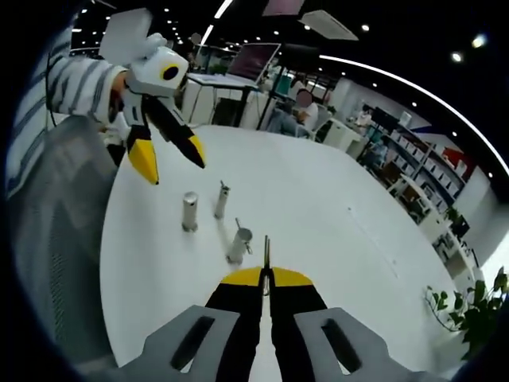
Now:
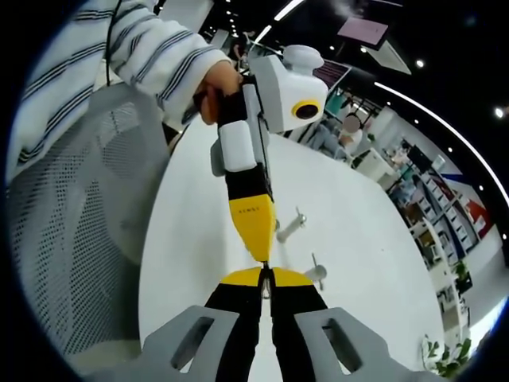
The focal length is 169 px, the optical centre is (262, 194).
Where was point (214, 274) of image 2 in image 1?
[155, 254]
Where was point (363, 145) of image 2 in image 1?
[323, 117]
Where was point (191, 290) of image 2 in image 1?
[137, 270]
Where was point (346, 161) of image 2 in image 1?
[309, 138]
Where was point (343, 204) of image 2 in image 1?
[294, 172]
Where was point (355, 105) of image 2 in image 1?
[310, 83]
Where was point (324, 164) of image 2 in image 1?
[272, 141]
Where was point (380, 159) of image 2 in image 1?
[344, 128]
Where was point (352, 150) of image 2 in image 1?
[312, 124]
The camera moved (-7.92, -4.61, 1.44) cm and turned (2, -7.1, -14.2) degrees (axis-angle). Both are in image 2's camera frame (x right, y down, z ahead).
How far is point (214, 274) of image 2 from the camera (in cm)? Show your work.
In image 1: (155, 254)
Lens distortion: too large to triangulate
Depth by eye ~ 18.6 cm
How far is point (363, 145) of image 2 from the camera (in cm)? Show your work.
In image 1: (323, 117)
Lens distortion: too large to triangulate
Depth by eye ~ 207.4 cm
